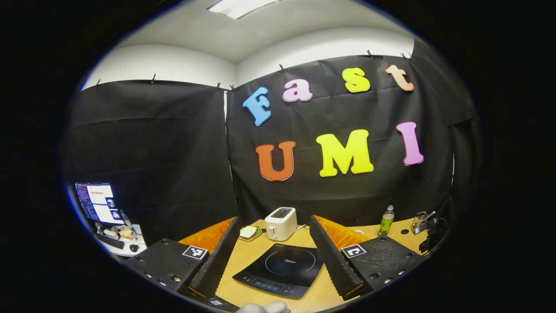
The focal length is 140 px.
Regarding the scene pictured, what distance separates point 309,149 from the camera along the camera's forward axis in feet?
2.93

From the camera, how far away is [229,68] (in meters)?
1.70

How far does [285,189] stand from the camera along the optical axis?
958mm

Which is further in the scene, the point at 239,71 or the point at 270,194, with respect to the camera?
the point at 239,71

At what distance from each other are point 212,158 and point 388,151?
50.31 inches

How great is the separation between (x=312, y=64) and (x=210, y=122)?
3.391 feet

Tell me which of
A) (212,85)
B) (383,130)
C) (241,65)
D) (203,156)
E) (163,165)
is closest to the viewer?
(383,130)

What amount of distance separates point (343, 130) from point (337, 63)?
2.043 feet

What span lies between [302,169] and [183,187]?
87.2 centimetres

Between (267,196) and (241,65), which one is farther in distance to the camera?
(241,65)

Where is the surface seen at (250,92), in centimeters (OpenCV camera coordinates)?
(-23.6, -68.0, 111.3)

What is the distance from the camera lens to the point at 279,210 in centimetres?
79.3

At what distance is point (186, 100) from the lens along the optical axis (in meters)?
0.92

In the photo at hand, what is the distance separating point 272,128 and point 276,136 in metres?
0.08

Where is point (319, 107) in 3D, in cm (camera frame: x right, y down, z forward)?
(28.6, -39.8, 85.0)

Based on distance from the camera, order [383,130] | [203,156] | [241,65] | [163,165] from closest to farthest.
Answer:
1. [383,130]
2. [163,165]
3. [203,156]
4. [241,65]

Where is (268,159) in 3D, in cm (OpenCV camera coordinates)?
(-6.5, 0.5, 102.3)

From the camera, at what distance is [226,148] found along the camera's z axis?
1193 mm

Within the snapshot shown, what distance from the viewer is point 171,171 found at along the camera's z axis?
787mm

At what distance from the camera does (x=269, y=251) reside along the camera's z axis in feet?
1.66

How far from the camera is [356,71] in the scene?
690 millimetres

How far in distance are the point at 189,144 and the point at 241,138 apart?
0.44 meters

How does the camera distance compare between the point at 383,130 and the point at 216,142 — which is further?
the point at 216,142
